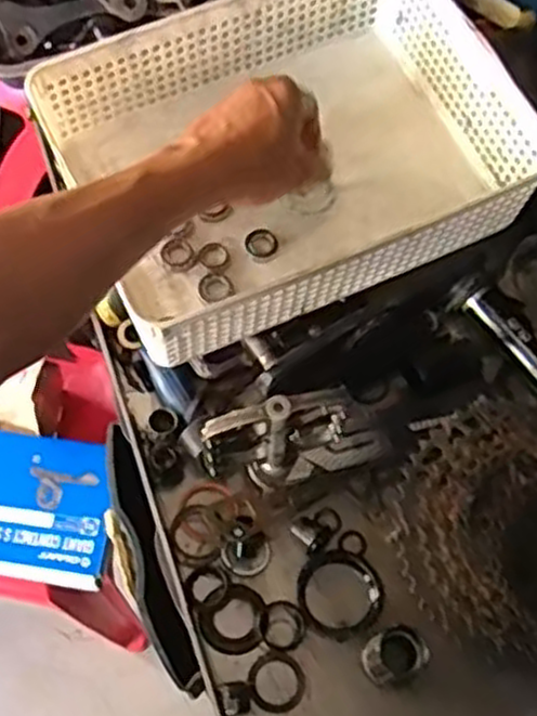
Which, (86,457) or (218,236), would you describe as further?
(86,457)

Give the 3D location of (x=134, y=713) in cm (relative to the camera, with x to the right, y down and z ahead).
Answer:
(-21.8, 58.1, 128.4)

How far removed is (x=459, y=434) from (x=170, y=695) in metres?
0.89

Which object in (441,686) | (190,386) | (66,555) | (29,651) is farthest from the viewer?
(29,651)

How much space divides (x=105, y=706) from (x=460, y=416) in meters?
0.95

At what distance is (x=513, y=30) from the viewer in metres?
0.71

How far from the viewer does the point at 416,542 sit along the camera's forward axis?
0.58 metres

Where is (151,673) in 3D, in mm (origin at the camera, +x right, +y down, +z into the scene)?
(-193, 518, 1297)

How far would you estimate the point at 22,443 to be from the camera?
997 mm

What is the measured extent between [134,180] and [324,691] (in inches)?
14.12

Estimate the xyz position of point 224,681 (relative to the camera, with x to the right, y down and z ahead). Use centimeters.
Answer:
(-3.0, 22.3, 54.5)

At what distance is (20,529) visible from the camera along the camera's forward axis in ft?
3.11

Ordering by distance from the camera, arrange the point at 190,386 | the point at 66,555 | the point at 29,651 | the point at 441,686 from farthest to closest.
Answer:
the point at 29,651 → the point at 66,555 → the point at 190,386 → the point at 441,686

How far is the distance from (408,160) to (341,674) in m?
0.41

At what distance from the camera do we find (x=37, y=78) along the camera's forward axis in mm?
623

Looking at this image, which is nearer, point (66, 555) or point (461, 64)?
point (461, 64)

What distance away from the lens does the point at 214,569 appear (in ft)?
1.91

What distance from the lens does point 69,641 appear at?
1.32m

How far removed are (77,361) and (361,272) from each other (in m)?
0.58

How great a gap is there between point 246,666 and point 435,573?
148mm

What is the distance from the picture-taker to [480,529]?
0.58 meters

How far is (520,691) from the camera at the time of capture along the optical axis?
551mm

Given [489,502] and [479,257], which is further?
[479,257]
